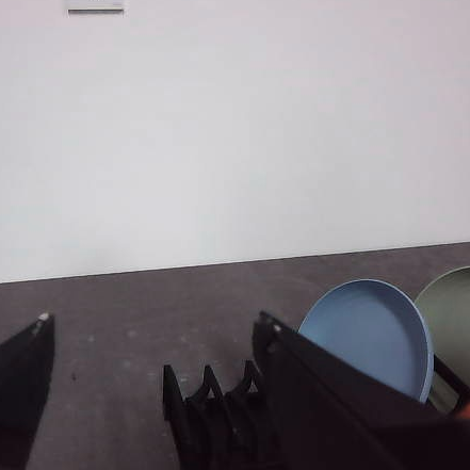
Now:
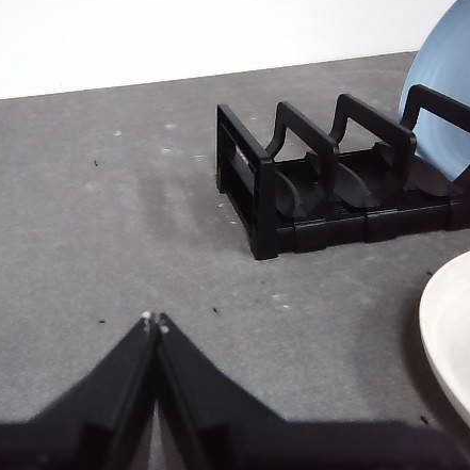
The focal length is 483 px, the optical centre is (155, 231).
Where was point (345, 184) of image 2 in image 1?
[247, 429]
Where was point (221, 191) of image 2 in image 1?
[165, 418]
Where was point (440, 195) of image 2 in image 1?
hidden
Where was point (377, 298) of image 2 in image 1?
out of view
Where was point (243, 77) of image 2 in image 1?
[191, 273]
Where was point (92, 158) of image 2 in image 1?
[70, 369]
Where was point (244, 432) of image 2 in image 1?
on the gripper
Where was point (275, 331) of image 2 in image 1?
out of view
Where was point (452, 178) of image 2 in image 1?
hidden
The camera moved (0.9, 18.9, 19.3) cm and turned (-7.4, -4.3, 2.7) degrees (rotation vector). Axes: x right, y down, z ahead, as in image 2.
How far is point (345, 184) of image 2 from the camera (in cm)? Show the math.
Match in image 1: (247, 429)
Lens distortion: small
Corrected for the turn = (247, 429) rotated by (7.4, 4.3, -2.7) degrees = (288, 357)
Disparity in y = 357 - 184 = 173 px
Pixels from centre = 357 - 231 = 126 px
Depth = (focal length * move down - pixels from centre * move ahead) / disparity = (483 * 18.9 - 126 * 19.3) / 173 = (9128.7 - 2431.8) / 173 = 6696.9 / 173 = 38.7 cm
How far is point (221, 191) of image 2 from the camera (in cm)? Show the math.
Match in image 1: (165, 418)
Lens distortion: small
Corrected for the turn = (165, 418) rotated by (7.4, 4.3, -2.7) degrees = (207, 349)
Disparity in y = 349 - 191 = 158 px
Pixels from centre = 349 - 231 = 118 px
Depth = (focal length * move down - pixels from centre * move ahead) / disparity = (483 * 18.9 - 118 * 19.3) / 158 = (9128.7 - 2277.4) / 158 = 6851.3 / 158 = 43.4 cm
